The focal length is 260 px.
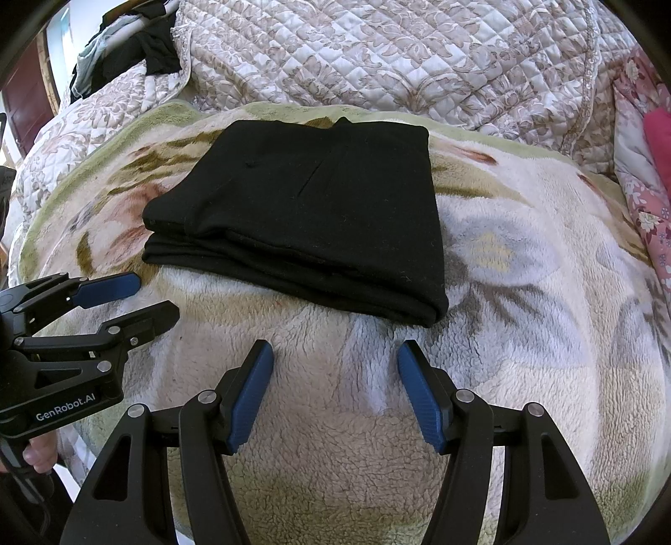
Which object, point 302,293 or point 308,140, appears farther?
point 308,140

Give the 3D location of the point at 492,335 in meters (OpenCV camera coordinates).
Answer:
(0.084, 0.029, 0.117)

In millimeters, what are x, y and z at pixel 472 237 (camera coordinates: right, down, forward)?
(97, -31, 160)

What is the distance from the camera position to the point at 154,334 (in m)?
0.12

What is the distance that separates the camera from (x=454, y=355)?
4.50 inches

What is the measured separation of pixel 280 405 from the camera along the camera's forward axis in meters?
0.10

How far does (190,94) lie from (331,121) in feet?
1.25

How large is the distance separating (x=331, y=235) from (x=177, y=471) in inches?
5.55

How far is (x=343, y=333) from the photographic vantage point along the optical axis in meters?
0.12

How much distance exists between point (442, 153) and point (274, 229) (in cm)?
18.8

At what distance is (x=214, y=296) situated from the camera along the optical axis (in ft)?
0.46

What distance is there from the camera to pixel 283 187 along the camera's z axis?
0.528ft

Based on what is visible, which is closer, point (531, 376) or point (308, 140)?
point (531, 376)

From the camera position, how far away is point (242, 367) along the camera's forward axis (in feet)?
0.30

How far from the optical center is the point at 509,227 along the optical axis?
0.16 metres

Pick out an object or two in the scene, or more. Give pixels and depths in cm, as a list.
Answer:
- blanket (545, 294): 12.6 cm

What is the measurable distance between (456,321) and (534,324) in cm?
5.2

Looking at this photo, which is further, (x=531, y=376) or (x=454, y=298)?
(x=454, y=298)
